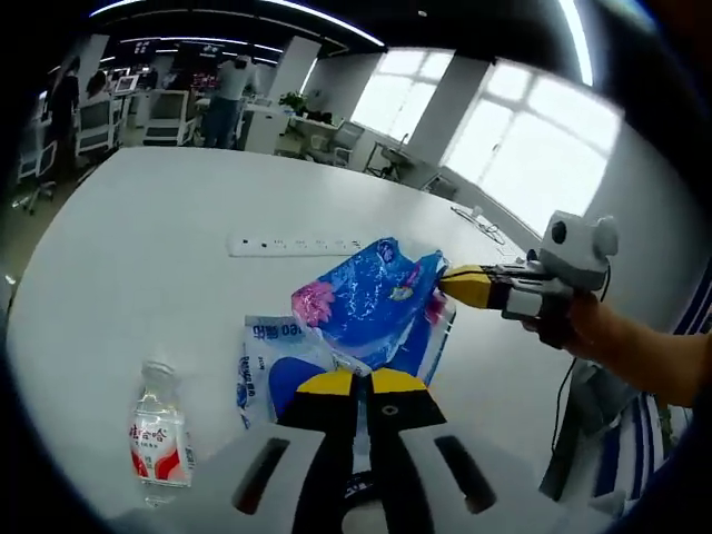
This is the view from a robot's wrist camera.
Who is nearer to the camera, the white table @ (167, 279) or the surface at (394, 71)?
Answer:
The white table @ (167, 279)
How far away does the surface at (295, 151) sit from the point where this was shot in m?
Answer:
3.634 m
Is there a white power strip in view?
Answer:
Yep
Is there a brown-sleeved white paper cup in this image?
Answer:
Nope
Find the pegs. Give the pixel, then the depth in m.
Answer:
I can't spot any pegs.
